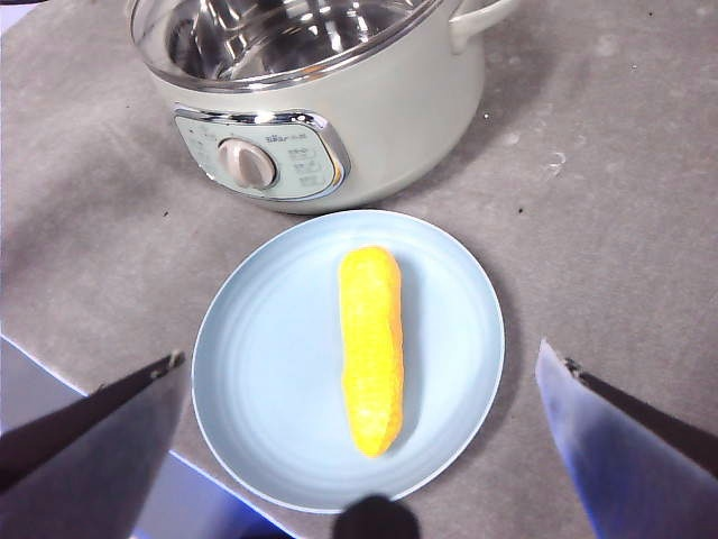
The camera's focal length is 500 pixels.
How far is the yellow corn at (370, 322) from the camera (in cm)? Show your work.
Actual span ≈ 12.8 cm
Edges: (368, 247), (375, 456)
Apparent span = √((375 − 368)² + (456 − 247)²) = 209 px
Distance from the camera = focal length × actual span ÷ apparent span = 500 × 12.8 ÷ 209 = 30.6 cm
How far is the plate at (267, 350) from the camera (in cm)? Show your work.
Actual span ≈ 19.1 cm
Edges: (316, 218), (377, 491)
Apparent span = √((377 − 316)² + (491 − 218)²) = 280 px
Distance from the camera = focal length × actual span ÷ apparent span = 500 × 19.1 ÷ 280 = 34.1 cm
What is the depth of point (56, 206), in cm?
48.7
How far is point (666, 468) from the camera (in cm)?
6.9
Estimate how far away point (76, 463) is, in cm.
6.9
